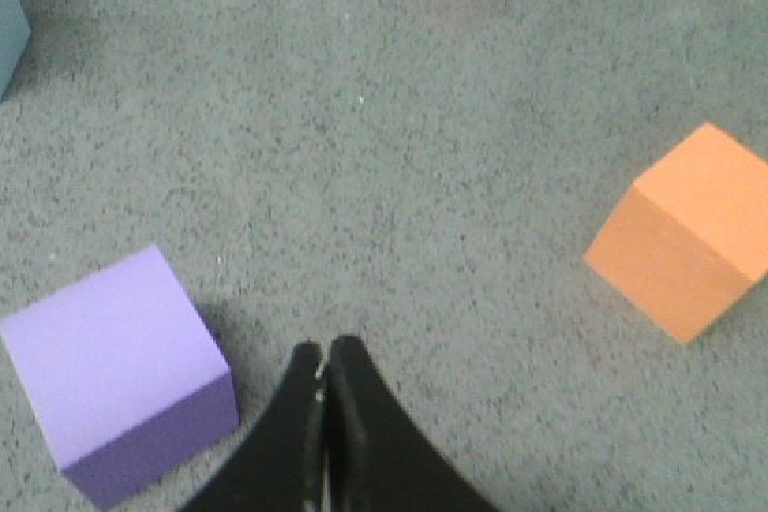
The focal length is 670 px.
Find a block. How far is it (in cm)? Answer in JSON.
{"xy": [123, 373], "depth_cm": 23.1}
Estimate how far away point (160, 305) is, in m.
0.246
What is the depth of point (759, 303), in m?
0.329
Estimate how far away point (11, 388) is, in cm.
28.4
